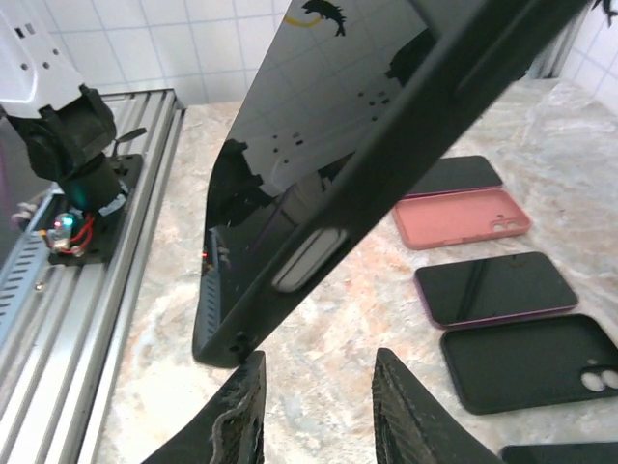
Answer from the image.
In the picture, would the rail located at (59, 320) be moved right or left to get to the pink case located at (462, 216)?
right

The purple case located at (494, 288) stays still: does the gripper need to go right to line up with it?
yes

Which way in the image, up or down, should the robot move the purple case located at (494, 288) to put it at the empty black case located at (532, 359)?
down

